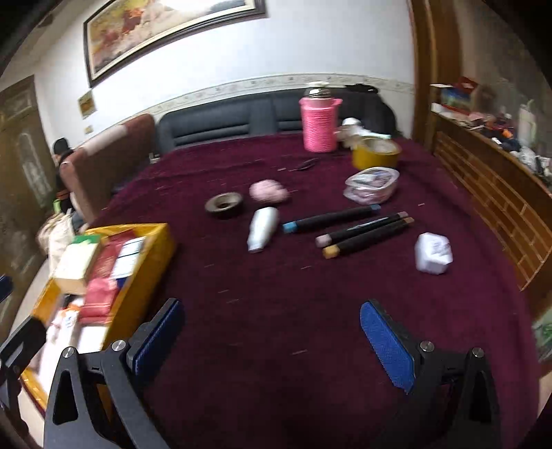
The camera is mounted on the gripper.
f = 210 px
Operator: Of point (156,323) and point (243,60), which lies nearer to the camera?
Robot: point (156,323)
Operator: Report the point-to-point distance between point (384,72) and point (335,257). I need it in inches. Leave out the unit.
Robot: 69.4
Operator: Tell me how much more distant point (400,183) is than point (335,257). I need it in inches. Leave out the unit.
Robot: 4.4
